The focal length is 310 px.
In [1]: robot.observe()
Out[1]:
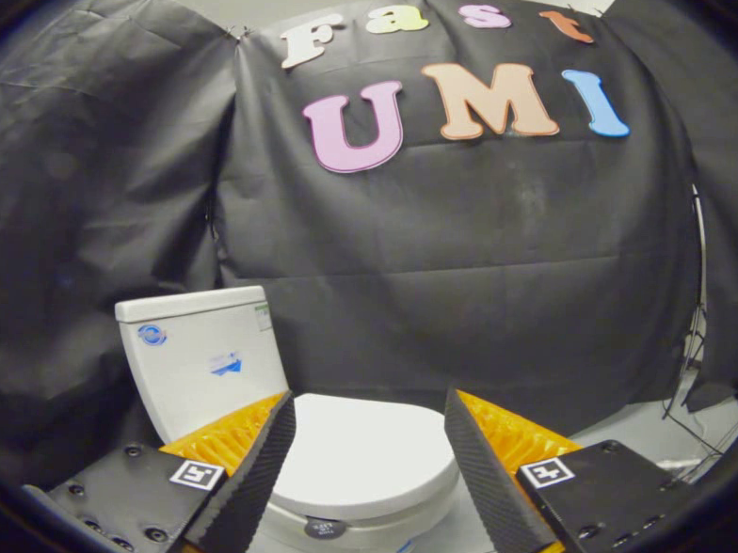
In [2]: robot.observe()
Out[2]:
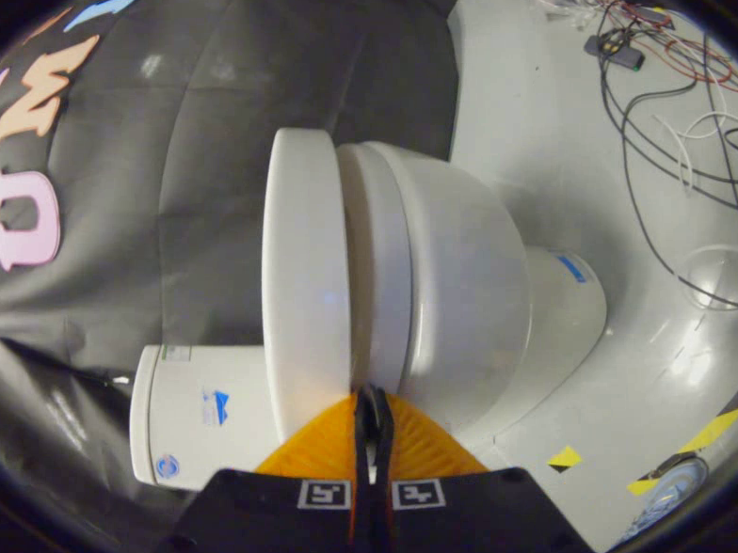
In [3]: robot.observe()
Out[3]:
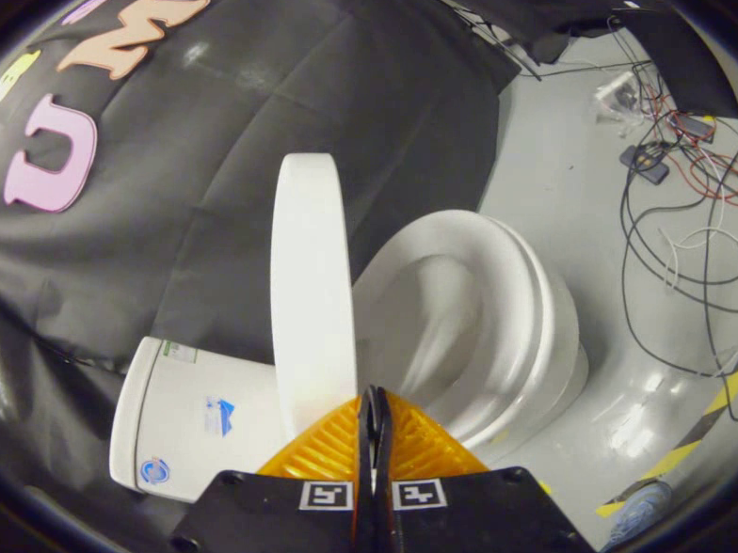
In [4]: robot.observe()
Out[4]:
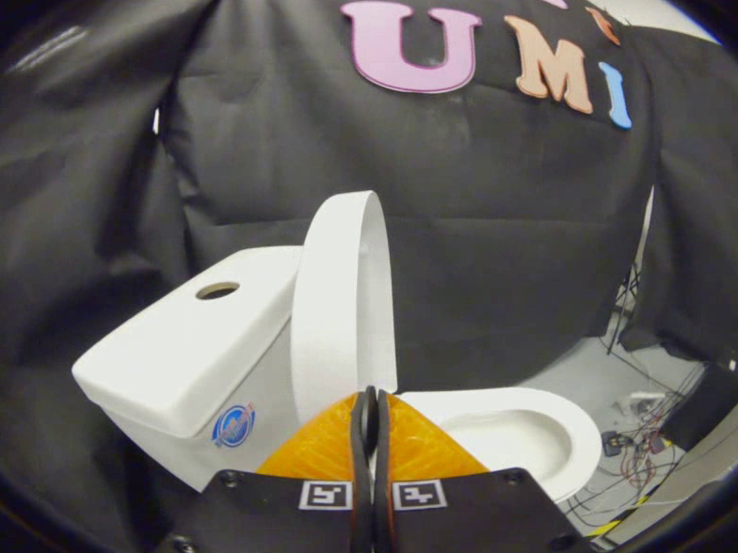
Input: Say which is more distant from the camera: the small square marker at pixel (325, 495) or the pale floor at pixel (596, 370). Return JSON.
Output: {"value": "pale floor"}
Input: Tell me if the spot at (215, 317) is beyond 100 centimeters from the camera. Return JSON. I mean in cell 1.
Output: {"value": false}
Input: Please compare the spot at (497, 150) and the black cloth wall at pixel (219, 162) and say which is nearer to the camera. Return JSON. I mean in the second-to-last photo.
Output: {"value": "black cloth wall at pixel (219, 162)"}
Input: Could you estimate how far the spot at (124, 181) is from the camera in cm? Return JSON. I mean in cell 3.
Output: {"value_cm": 48.5}
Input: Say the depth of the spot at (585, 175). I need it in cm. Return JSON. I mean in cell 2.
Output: {"value_cm": 39.1}
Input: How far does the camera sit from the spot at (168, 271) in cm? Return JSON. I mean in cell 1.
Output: {"value_cm": 70.1}
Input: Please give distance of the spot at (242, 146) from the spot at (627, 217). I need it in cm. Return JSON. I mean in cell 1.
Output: {"value_cm": 119.5}
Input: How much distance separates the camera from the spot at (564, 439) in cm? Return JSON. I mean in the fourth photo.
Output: {"value_cm": 36.4}
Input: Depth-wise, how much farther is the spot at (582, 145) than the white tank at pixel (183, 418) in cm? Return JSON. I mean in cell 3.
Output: {"value_cm": 25.7}
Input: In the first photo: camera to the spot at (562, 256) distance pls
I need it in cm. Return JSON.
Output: {"value_cm": 66.3}
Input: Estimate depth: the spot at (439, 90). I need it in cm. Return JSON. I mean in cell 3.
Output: {"value_cm": 67.2}
